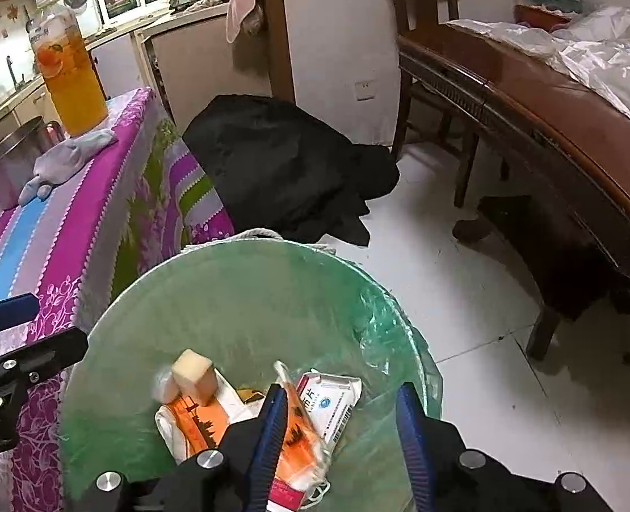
nearest pick (point x=513, y=137, point x=383, y=366) = Point x=383, y=366
far object point x=491, y=159 vs point x=526, y=82 = Point x=491, y=159
lens-to-point x=564, y=83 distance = 17.9in
est. distance point x=491, y=159 to point x=579, y=428 = 51.2in
deeper object, point x=579, y=428 vs point x=167, y=250 = Point x=579, y=428
distance from point x=383, y=366 to point x=167, y=250 = 17.9in
